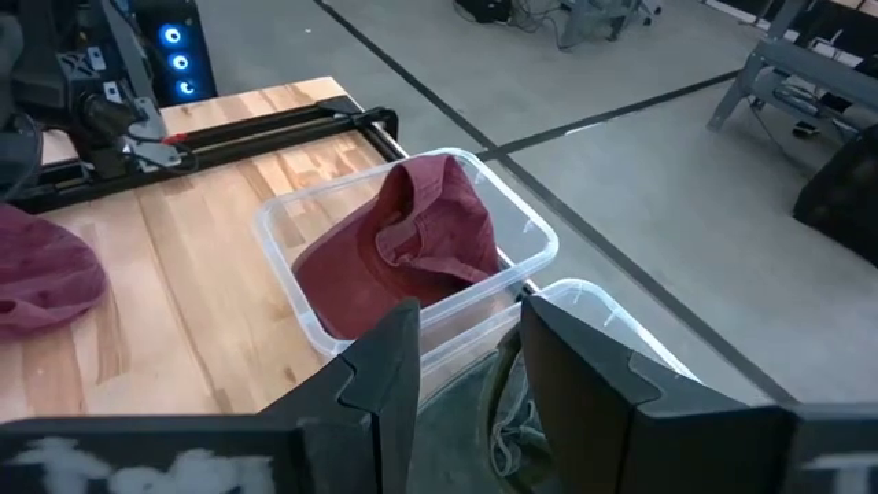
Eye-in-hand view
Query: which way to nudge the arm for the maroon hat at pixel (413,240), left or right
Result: The maroon hat at pixel (413,240)? left.
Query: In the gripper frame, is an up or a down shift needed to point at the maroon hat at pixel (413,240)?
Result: It's down in the gripper's frame.
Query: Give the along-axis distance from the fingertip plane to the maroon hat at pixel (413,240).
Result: The maroon hat at pixel (413,240): 31 cm.
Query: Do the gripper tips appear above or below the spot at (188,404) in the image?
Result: In the image, the gripper tips are above the spot at (188,404).
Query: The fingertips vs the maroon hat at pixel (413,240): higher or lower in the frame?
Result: In the frame, the fingertips appear lower than the maroon hat at pixel (413,240).
